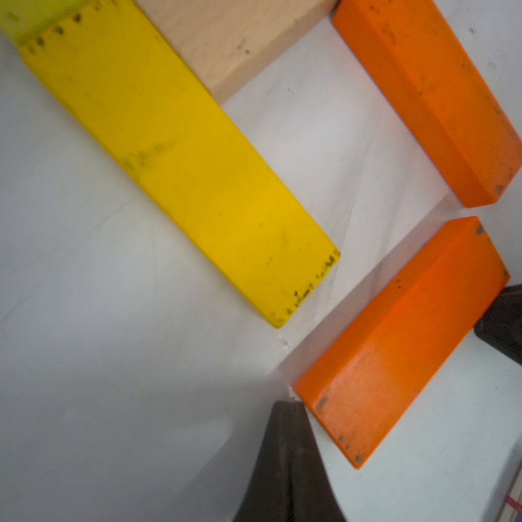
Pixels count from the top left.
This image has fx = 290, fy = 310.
Can u tell how long the orange side block at (363,383) is
In metres, please. Number only. 0.08
Where along the depth axis is the orange side block at (363,383), counting from the camera? In metres, please. Number only. 0.09
